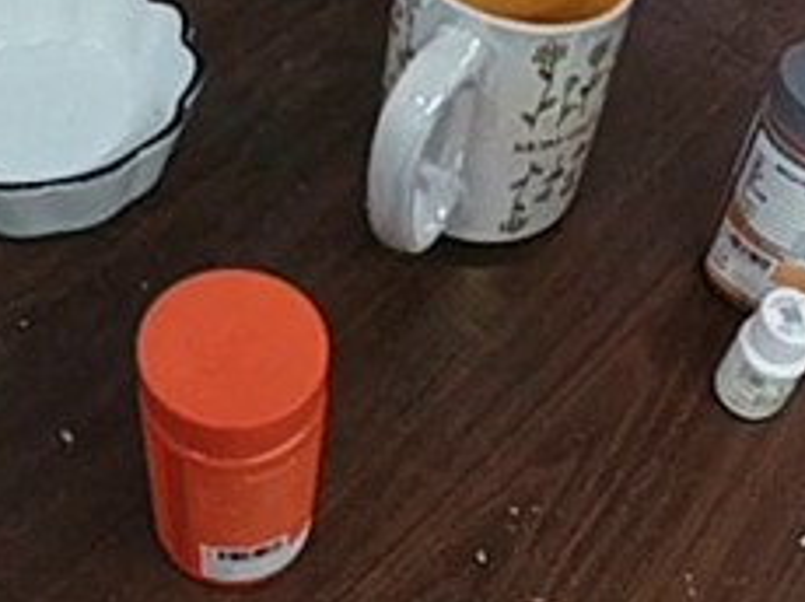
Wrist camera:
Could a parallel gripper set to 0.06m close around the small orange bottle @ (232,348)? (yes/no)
yes

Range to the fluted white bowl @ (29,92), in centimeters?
50.5cm

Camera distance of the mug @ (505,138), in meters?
0.428m

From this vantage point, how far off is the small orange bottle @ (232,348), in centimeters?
31.1cm

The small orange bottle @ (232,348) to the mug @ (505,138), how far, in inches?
6.3in

